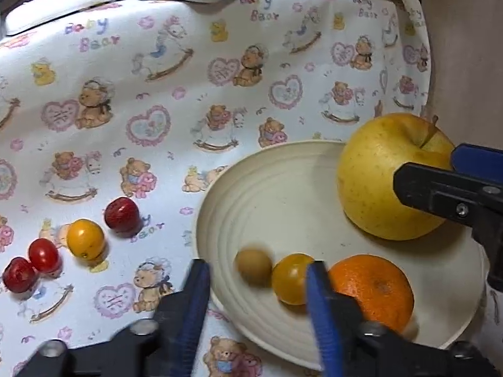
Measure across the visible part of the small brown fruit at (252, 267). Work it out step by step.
True span ≈ 2.2 cm
Edge pixels: (251, 284), (255, 247)
Span in pixels = √((255 − 251)² + (284 − 247)²) = 37 px
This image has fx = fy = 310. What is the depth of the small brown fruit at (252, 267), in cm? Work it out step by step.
Depth = focal length × true span ÷ span in pixels = 310 × 2.2 ÷ 37 = 18.4 cm
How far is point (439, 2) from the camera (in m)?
0.275
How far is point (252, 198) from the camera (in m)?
0.238
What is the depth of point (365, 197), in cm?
18.5
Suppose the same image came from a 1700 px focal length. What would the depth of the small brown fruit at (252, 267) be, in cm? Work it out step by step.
Depth = focal length × true span ÷ span in pixels = 1700 × 2.2 ÷ 37 = 101.1 cm
